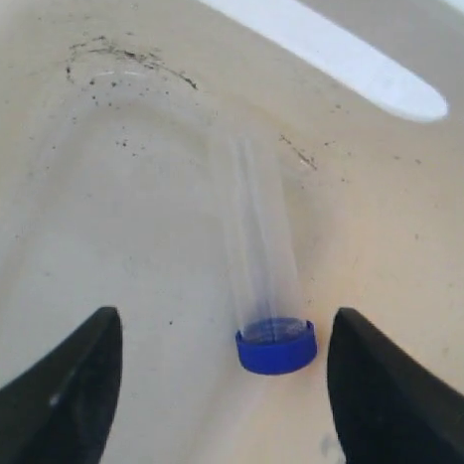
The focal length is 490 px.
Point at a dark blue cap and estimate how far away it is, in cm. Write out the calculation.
Location: (277, 346)
Edges: (238, 351), (316, 340)
Apparent size = √((316 − 238)² + (351 − 340)²) = 79 px
Physical size ≈ 3.3 cm
Depth = focal length × physical size ÷ apparent size = 490 × 3.3 ÷ 79 = 20.5 cm
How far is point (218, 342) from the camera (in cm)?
22.1
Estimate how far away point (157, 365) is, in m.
0.219
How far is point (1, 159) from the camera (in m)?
0.206
